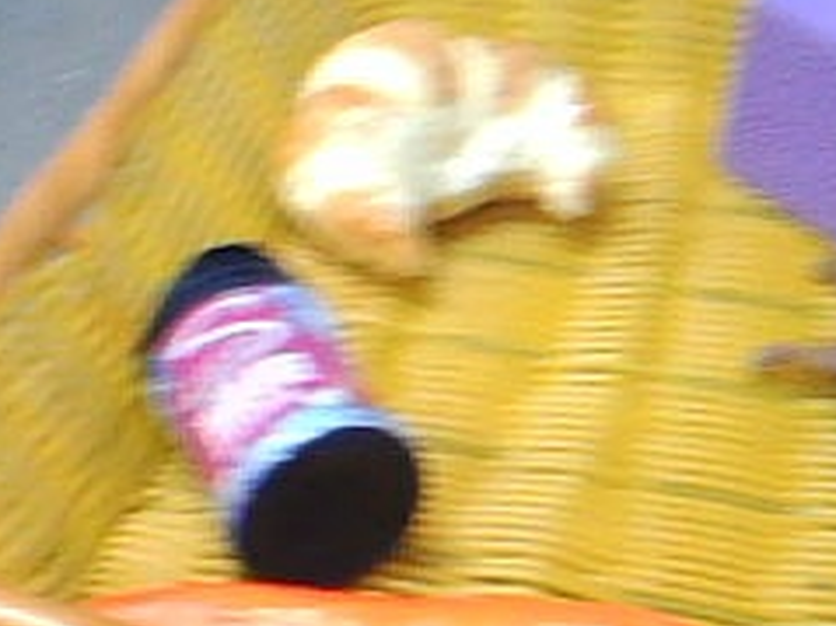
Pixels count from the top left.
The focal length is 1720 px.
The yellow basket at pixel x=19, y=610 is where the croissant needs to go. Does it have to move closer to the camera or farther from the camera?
closer
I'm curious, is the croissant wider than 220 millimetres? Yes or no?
No
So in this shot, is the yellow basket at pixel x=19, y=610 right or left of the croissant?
left
